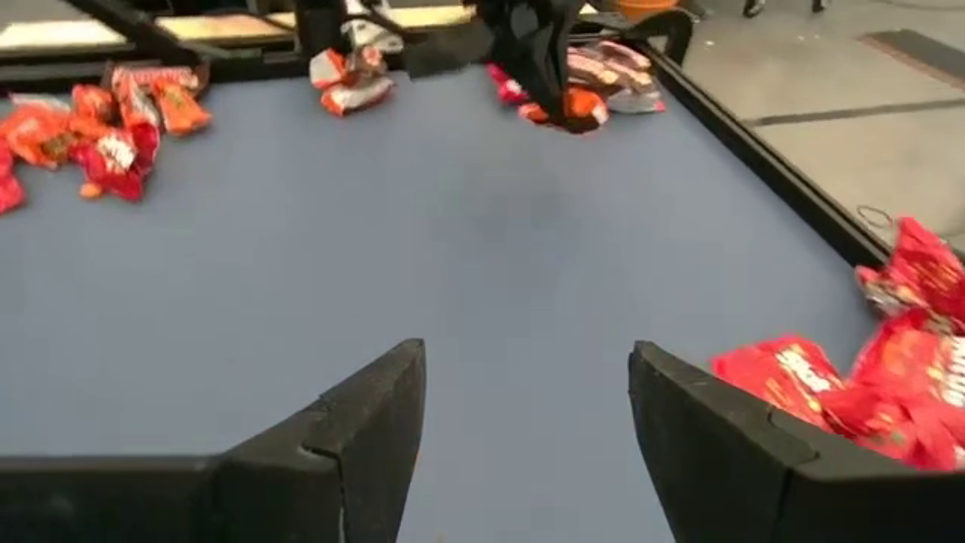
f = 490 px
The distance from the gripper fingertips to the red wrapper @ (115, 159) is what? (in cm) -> 40.4 cm in a straight line.
